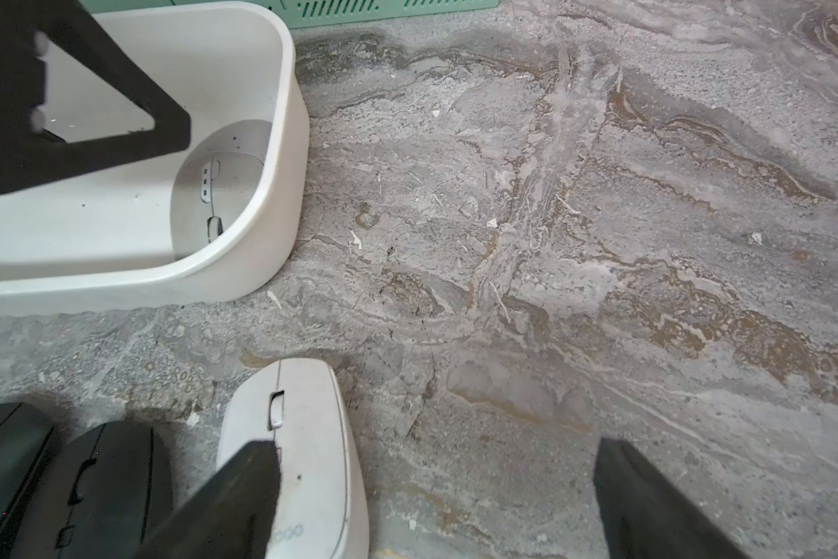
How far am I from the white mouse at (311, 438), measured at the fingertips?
about 11.2 cm
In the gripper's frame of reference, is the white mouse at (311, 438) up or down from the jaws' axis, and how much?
7.1 cm down
